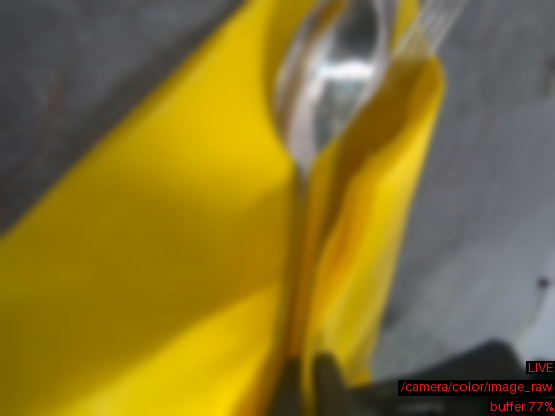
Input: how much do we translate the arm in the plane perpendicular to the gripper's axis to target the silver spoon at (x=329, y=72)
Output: 8 mm to the right, then 76 mm up
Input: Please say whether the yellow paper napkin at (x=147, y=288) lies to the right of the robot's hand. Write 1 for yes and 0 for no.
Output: 0
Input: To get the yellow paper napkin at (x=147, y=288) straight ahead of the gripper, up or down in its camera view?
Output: Up
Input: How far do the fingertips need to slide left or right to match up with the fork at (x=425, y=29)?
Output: 50 mm to the right
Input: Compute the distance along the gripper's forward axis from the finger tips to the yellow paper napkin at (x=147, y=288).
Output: 5 mm
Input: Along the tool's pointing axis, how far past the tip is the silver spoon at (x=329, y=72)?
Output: 28 mm
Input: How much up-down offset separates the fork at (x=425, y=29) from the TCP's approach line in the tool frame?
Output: 85 mm up
